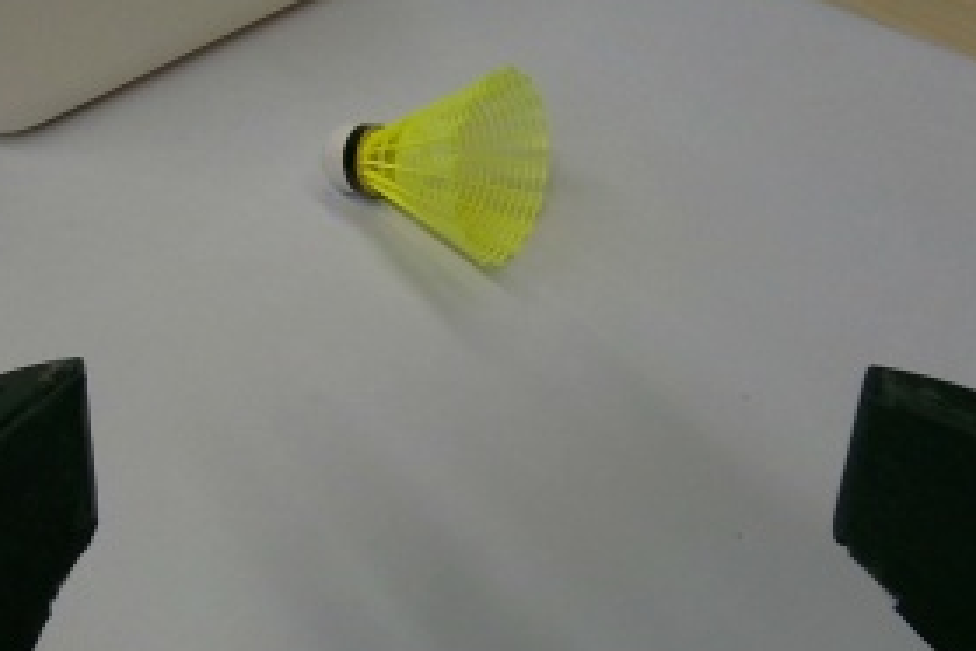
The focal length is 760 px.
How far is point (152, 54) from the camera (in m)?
0.349
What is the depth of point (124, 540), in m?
0.220
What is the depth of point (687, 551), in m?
0.200
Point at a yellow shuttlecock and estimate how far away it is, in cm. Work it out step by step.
Pixel: (453, 162)
Endpoints: (424, 109), (482, 263)
Apparent size = sqrt((482 - 424)**2 + (263 - 109)**2) = 165 px
Real size ~ 5.6 cm
Distance = focal length * real size / apparent size = 760 * 5.6 / 165 = 25.8 cm
